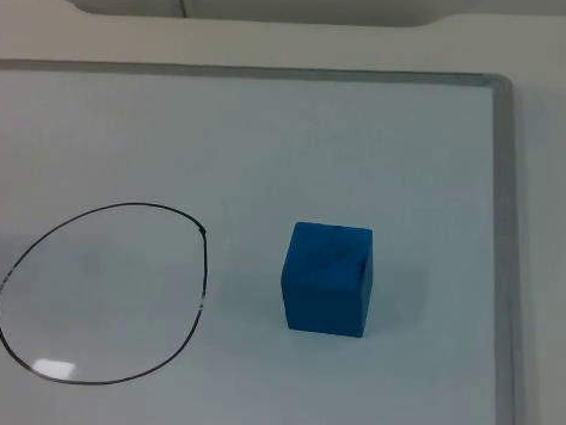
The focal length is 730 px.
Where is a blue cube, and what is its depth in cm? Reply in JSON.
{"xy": [327, 278], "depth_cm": 42.7}
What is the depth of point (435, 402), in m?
0.43
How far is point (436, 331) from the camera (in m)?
0.46
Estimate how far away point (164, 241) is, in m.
0.53
